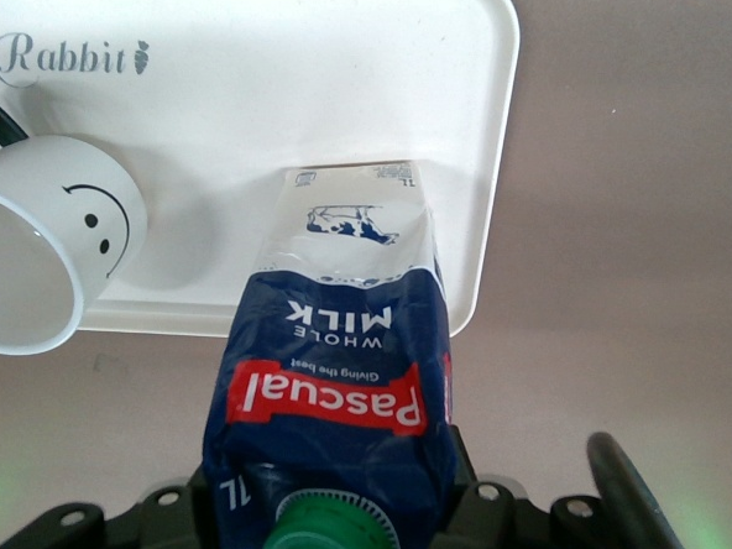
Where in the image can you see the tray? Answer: 285,71
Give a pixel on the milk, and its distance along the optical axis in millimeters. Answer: 345,330, 151 mm
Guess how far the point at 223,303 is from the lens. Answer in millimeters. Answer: 326 mm.
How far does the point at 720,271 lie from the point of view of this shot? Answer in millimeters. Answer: 301 mm.
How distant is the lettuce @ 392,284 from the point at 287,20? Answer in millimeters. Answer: Lettuce not visible.
